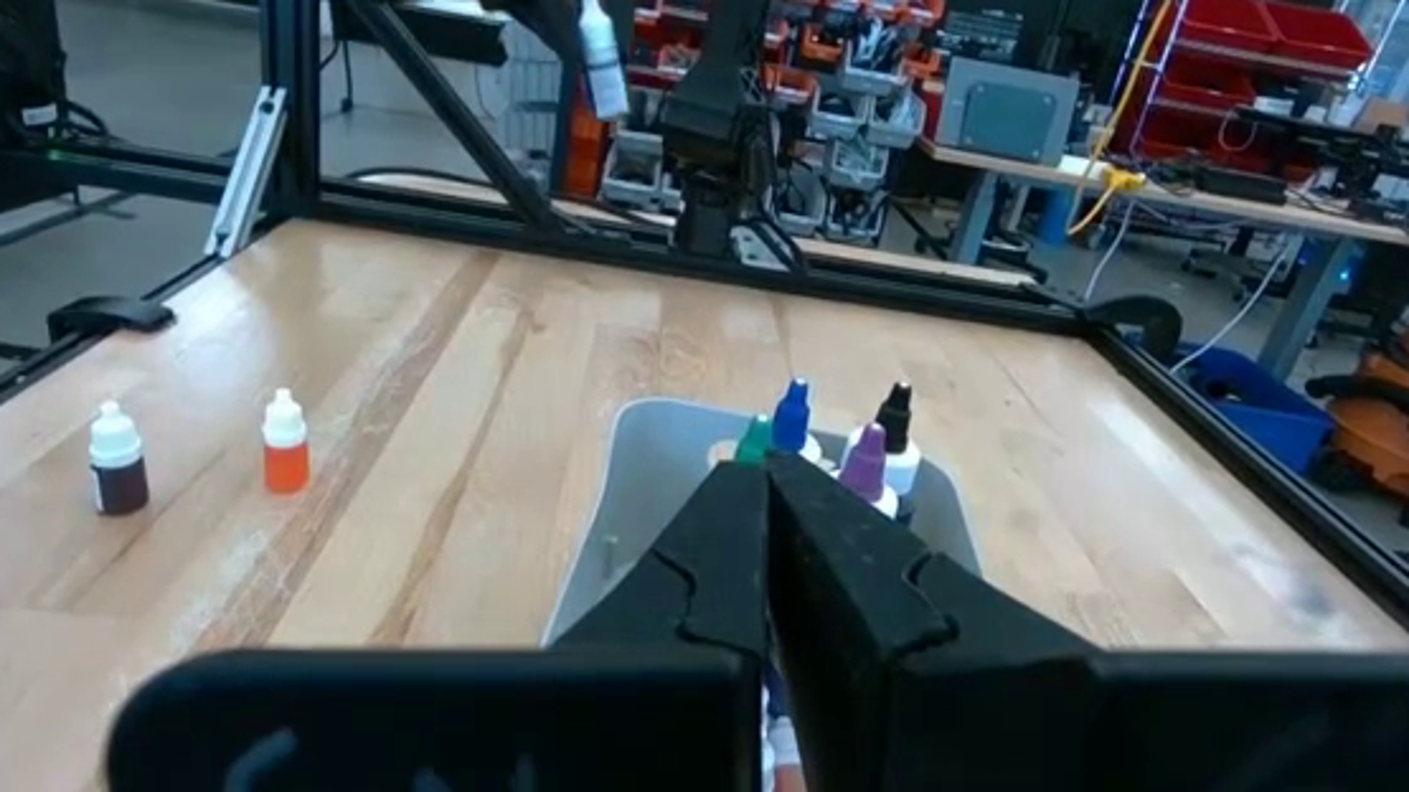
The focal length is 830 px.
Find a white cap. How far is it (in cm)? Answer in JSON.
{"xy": [115, 440], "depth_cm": 33.4}
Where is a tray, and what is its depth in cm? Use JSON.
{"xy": [668, 432], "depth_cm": 33.7}
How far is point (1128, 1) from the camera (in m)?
4.160
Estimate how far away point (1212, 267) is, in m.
4.029
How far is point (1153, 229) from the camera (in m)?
4.128
